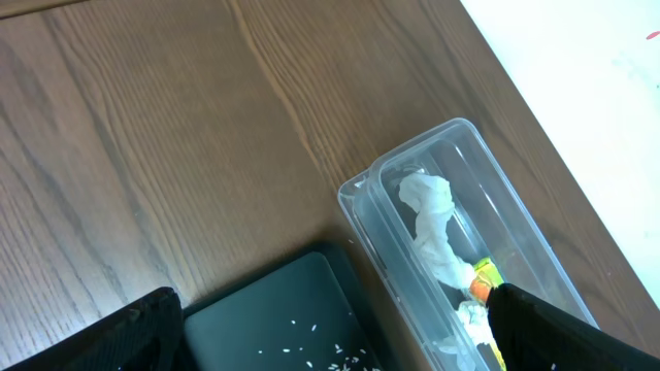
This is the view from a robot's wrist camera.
depth of point <568, 106> (cm):
47.1
nearer to lens (point <296, 144> / point <268, 340>):
point <268, 340>
proximity winner point <107, 24> vs point <589, 206>:
point <107, 24>
point <514, 337> vs point <385, 164> nearer camera:
point <514, 337>
spatial distance point <296, 144> to point <514, 337> (cm):
34.6
3D dist point <107, 24> to point <385, 164> (cm):
35.4
